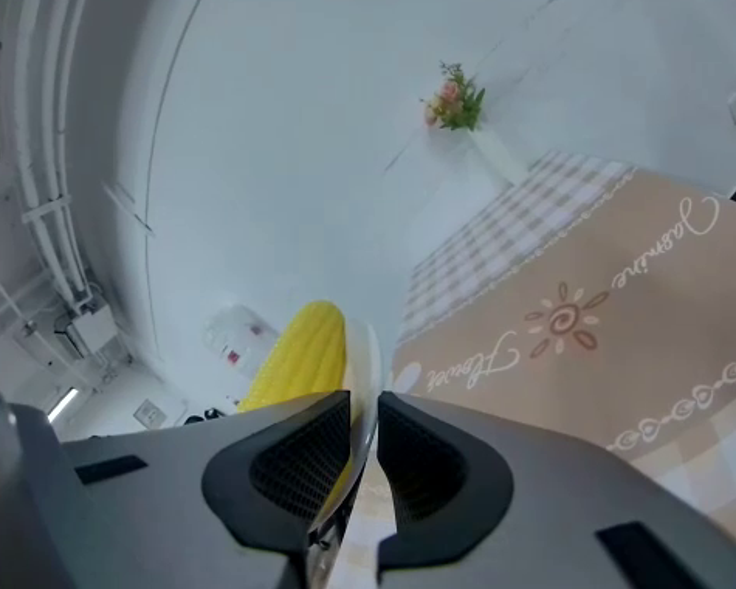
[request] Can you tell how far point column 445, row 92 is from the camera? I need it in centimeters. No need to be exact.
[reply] 43 cm
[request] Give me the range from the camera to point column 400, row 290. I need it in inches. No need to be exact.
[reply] 38 in
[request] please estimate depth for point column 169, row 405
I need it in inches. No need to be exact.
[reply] 151 in
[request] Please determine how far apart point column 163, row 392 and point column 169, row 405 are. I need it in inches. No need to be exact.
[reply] 11 in
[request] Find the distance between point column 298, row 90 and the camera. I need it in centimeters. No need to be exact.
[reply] 59 cm
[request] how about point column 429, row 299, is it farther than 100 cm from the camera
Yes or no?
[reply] no
